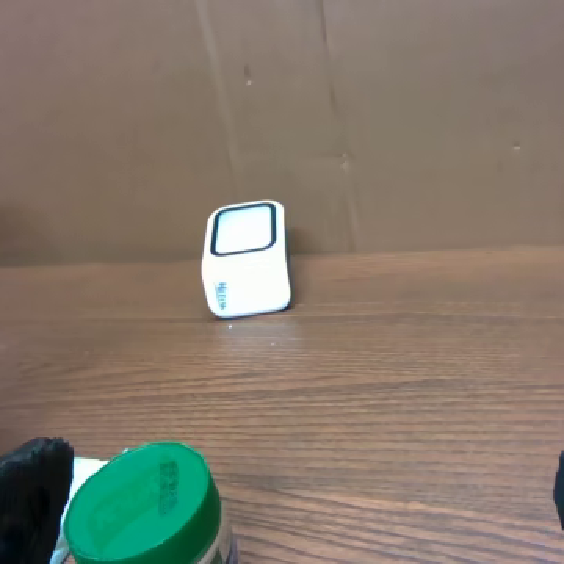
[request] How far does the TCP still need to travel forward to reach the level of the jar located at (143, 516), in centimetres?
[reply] 8.4 cm
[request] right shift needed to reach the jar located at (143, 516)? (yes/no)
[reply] no
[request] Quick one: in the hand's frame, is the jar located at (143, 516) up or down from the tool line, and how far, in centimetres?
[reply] down 11.2 cm
